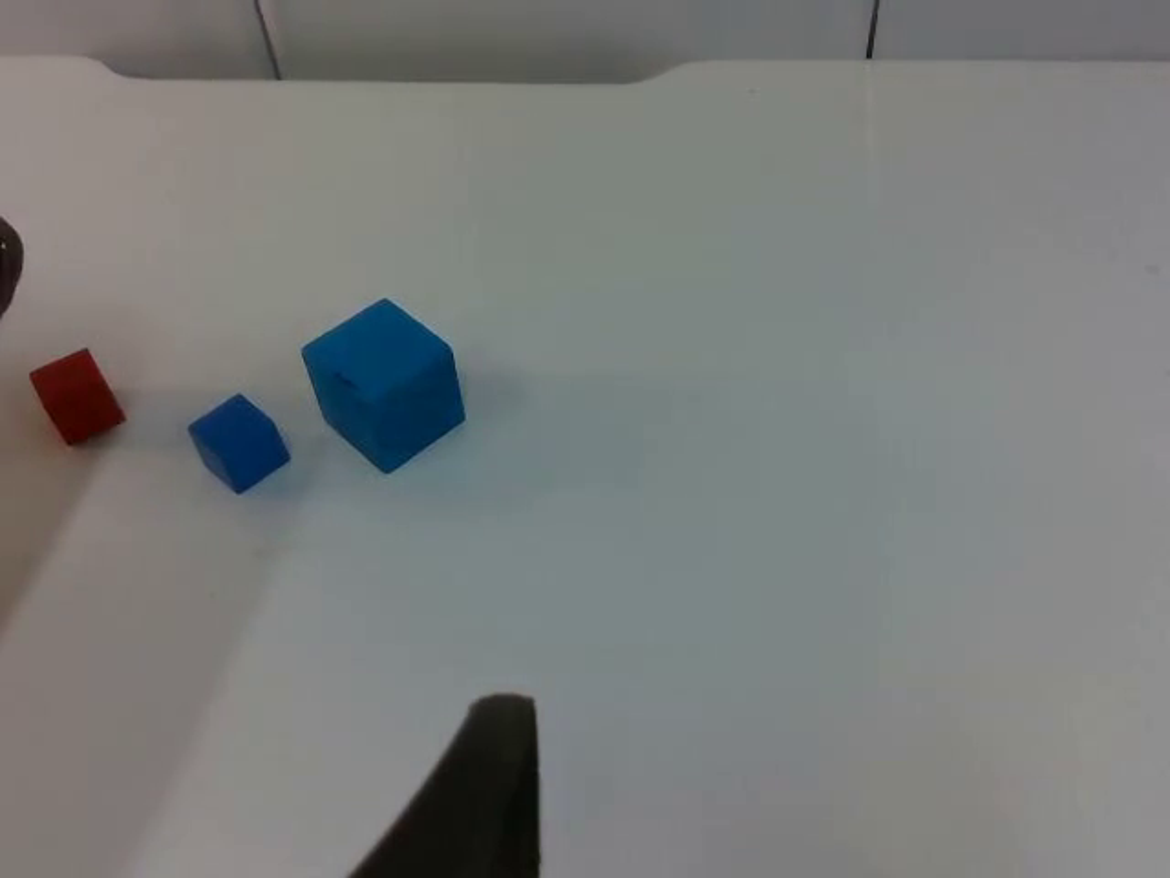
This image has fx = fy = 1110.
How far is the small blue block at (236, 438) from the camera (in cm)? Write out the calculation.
Real size ≈ 3.7 cm
Edges: (216, 409), (262, 477)
Size in pixels = √((262 − 216)² + (477 − 409)²) = 82 px
Distance = focal length × real size ÷ size in pixels = 1110 × 3.7 ÷ 82 = 50.1 cm
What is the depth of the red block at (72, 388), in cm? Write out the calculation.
Real size ≈ 3.8 cm
Edges: (58, 360), (95, 434)
Size in pixels = √((95 − 58)² + (434 − 360)²) = 83 px
Distance = focal length × real size ÷ size in pixels = 1110 × 3.8 ÷ 83 = 50.8 cm
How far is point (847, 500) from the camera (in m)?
0.489
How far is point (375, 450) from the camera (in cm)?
50.4
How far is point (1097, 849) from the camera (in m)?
0.383
